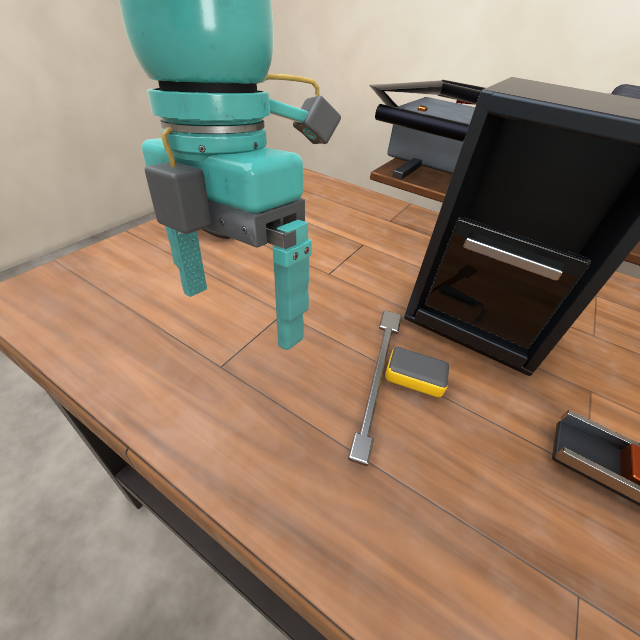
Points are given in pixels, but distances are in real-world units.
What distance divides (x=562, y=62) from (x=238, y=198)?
186.3 cm

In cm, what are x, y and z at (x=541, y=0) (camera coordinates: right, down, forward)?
(85.9, -123.9, 135.0)

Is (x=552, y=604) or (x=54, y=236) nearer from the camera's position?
(x=552, y=604)

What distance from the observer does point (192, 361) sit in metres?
0.476

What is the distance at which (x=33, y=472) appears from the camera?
110.2 centimetres

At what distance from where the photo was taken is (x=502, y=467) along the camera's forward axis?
403mm

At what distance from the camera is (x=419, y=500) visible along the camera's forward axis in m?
0.368

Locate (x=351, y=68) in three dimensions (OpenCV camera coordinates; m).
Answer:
(0.167, -1.336, 1.849)

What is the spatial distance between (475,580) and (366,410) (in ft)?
0.625

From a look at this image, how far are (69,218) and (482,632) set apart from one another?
2425mm

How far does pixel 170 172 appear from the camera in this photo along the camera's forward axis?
197mm

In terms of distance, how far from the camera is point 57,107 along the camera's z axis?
170.2 centimetres

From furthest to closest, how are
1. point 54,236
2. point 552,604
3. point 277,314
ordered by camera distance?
point 54,236
point 552,604
point 277,314

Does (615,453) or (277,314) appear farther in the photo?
(615,453)

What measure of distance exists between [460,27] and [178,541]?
223.2 centimetres

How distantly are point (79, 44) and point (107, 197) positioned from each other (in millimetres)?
731

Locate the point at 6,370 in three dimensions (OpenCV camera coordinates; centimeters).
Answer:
(-123.1, 19.8, 136.7)

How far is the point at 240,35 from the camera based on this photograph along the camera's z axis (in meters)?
0.171

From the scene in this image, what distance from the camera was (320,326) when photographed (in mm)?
549

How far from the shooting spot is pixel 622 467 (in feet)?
1.287

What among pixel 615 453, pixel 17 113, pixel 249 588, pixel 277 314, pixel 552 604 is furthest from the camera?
pixel 17 113

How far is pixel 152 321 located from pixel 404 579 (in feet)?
1.489
